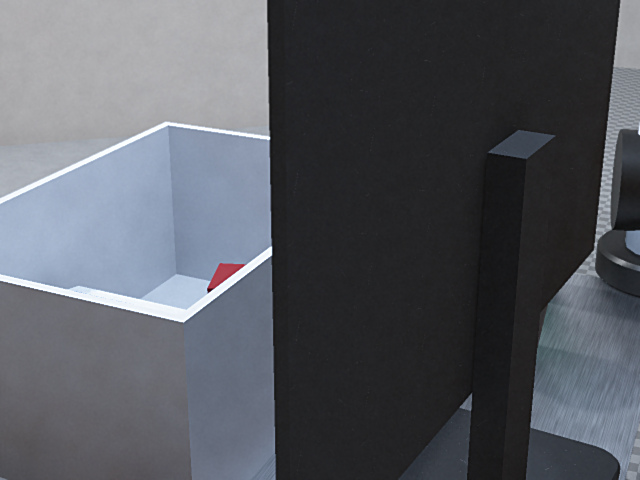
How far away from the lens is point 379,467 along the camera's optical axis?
1.975ft

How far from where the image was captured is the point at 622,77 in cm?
198.4

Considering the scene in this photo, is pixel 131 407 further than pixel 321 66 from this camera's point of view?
Yes

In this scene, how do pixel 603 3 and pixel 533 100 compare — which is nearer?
pixel 533 100

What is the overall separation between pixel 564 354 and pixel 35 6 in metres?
3.06

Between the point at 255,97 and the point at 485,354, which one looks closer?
the point at 485,354

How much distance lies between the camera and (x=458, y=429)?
86.3 centimetres

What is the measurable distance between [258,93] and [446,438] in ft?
10.60

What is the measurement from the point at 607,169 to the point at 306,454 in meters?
1.08

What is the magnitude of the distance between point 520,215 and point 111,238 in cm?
50.1

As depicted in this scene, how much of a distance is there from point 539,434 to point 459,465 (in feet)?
0.27

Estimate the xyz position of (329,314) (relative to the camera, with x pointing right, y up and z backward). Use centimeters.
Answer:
(0.4, -3.5, -50.9)

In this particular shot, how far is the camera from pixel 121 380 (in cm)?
72.8

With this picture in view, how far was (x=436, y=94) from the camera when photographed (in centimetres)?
57.1

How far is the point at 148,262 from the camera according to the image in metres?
1.10

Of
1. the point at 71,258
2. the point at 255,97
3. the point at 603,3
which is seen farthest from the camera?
the point at 255,97

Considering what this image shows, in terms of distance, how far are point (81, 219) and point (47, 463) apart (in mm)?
272

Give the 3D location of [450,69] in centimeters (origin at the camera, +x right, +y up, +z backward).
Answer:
(7.1, 9.2, -58.2)

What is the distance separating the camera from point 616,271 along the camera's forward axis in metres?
1.12

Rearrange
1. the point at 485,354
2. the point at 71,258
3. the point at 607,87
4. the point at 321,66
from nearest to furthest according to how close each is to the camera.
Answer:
the point at 321,66 < the point at 485,354 < the point at 607,87 < the point at 71,258

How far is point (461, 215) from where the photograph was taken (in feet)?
2.10

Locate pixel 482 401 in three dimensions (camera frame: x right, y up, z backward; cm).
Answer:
(10.8, -10.8, -71.7)

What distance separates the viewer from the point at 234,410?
0.77 meters
